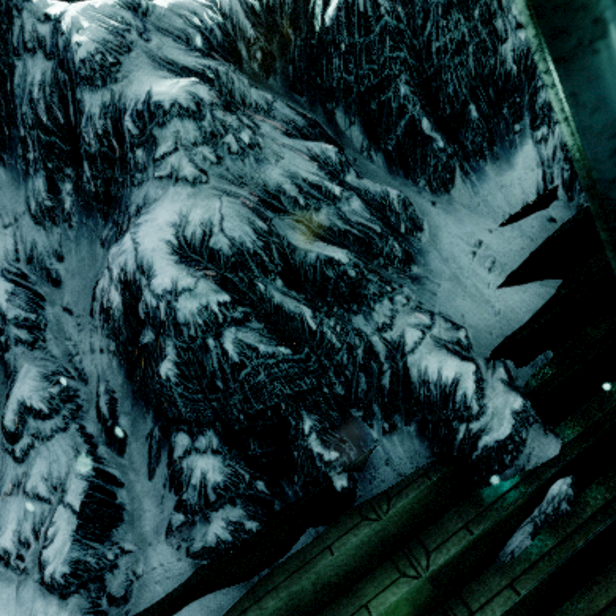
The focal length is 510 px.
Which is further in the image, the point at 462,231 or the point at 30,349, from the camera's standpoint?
the point at 462,231

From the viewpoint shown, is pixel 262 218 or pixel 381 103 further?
pixel 381 103

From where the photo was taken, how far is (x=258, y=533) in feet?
5.75

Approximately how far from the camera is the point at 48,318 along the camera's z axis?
1.89m

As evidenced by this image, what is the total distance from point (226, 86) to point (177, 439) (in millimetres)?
1236

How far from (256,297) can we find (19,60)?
1.19m

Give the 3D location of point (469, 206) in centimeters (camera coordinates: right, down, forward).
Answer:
(69, -43, 212)

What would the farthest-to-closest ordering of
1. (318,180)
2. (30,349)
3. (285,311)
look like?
(30,349) > (318,180) > (285,311)

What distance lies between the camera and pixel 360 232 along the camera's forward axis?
1782mm

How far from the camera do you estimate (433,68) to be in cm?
198

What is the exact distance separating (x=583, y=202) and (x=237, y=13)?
63.3 inches

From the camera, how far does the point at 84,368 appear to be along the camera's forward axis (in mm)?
1877

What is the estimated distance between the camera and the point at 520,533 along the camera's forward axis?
166 cm

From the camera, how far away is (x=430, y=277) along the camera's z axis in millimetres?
1954

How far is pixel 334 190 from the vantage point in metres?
1.76

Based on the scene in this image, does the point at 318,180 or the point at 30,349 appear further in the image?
the point at 30,349

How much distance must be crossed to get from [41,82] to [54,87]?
0.05 meters

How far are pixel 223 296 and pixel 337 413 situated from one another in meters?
0.61

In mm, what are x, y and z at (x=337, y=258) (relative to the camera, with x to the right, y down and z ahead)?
(100, -164, 1675)

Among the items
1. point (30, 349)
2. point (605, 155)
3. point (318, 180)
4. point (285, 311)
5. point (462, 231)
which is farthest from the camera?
point (462, 231)

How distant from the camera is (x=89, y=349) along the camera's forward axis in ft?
6.17

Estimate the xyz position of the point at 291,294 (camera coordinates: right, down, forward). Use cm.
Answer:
(-5, -4, 164)

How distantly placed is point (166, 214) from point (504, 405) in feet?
4.24
